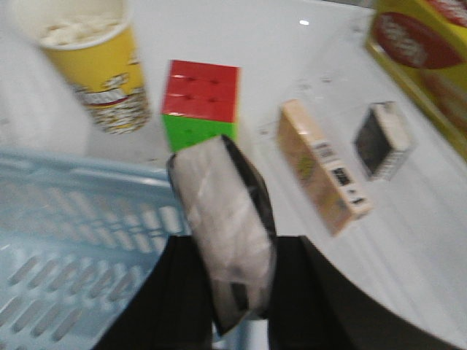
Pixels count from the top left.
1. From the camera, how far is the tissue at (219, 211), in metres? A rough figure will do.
0.09m
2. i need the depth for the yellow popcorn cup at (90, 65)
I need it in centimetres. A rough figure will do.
37cm
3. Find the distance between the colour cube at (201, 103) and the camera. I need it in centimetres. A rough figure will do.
30cm
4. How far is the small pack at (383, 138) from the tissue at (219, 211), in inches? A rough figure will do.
12in
